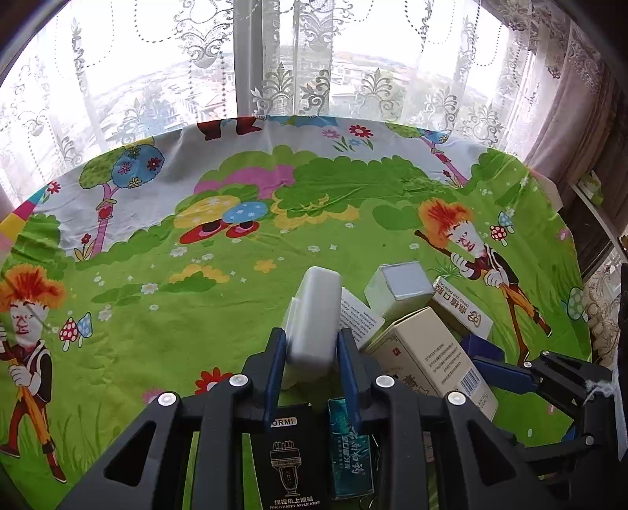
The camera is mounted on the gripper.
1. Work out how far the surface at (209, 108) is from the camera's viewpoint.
0.360 m, roughly.
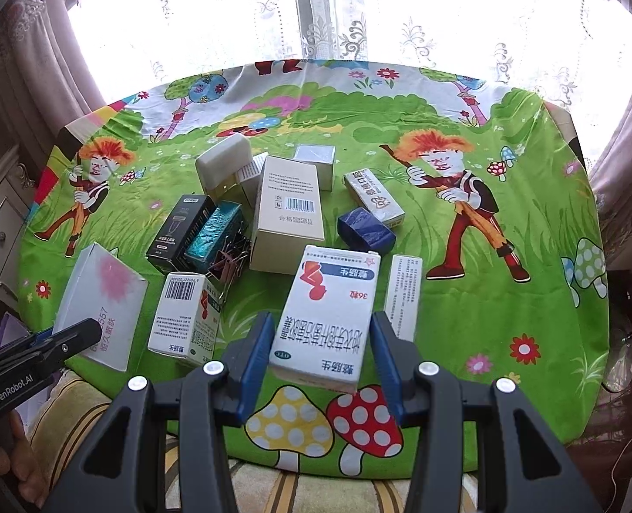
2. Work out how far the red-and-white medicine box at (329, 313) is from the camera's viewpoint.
0.118 m, roughly.
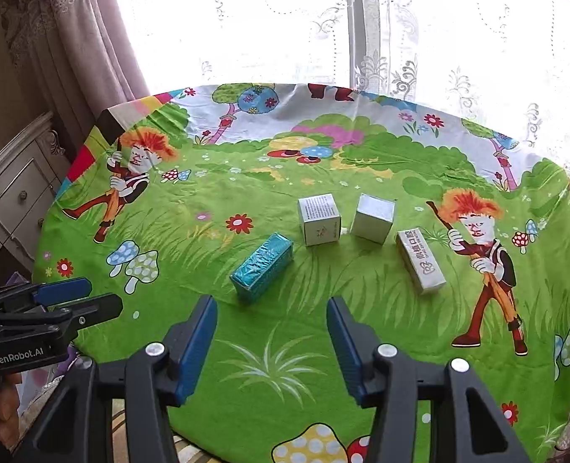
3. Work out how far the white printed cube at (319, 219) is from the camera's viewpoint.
0.271 m, roughly.
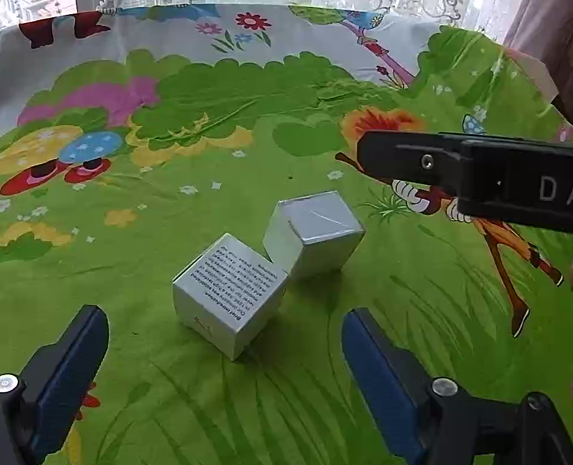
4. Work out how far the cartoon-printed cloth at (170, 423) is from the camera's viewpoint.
0.155 m, roughly.
